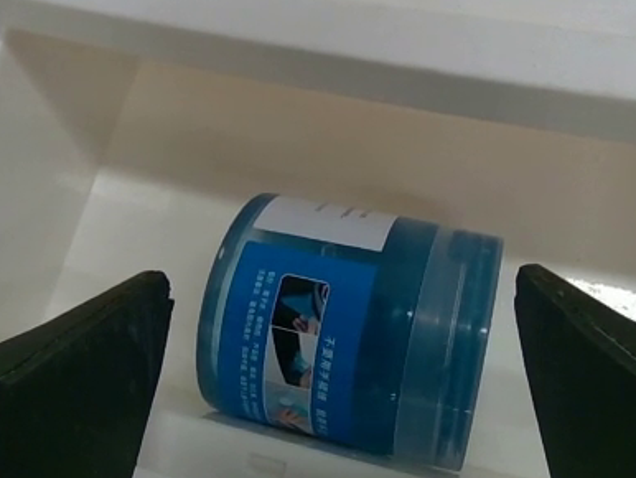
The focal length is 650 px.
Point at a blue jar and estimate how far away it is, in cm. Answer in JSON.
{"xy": [345, 317], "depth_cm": 15.1}
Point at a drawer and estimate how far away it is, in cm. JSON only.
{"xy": [91, 167], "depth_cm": 24.5}
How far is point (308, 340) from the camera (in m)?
0.152
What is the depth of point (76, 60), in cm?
22.3
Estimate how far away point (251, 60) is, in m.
0.165
